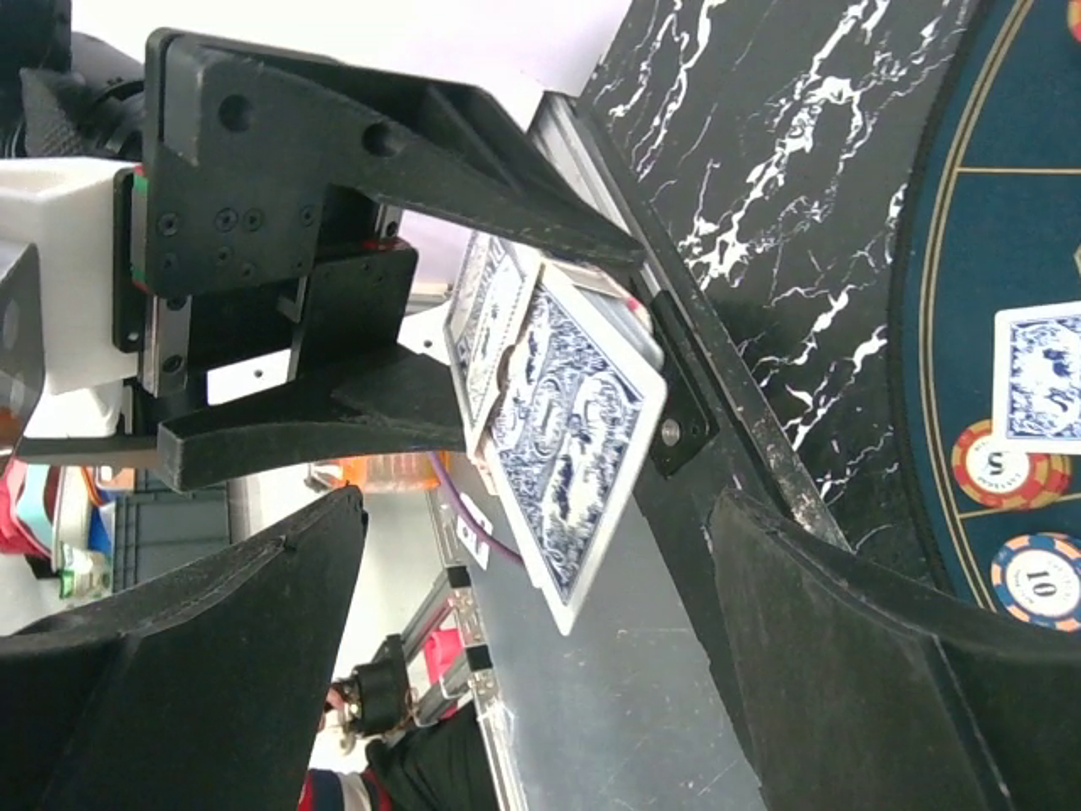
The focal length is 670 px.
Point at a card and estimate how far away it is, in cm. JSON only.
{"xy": [1037, 338], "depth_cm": 28.6}
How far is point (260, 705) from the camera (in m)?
0.094
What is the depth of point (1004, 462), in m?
0.294
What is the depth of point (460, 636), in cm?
88.2
